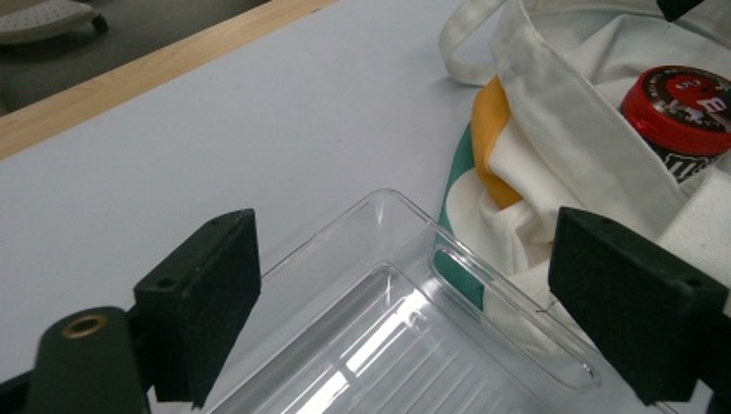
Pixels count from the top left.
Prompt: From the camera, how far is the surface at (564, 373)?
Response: I'd say 201 millimeters.

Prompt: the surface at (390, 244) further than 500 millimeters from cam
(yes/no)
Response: no

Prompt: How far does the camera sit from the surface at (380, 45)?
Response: Estimated at 384 millimeters.

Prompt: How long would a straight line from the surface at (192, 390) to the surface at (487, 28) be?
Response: Roughly 434 millimeters.

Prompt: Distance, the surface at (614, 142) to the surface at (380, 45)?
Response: About 262 millimeters.

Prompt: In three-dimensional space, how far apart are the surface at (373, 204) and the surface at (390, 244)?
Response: approx 77 millimeters

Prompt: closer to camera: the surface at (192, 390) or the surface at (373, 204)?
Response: It's the surface at (192, 390).

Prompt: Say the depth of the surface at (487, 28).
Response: 400 millimeters or so.

